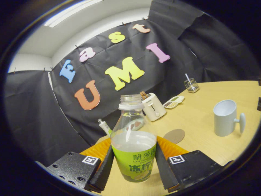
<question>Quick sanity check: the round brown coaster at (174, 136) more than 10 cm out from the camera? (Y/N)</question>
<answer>Y</answer>
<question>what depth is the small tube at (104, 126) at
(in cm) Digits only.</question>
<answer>64.2</answer>
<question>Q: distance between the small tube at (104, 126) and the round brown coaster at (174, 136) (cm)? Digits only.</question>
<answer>52.1</answer>
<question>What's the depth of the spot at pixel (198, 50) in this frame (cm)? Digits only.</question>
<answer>63.4</answer>
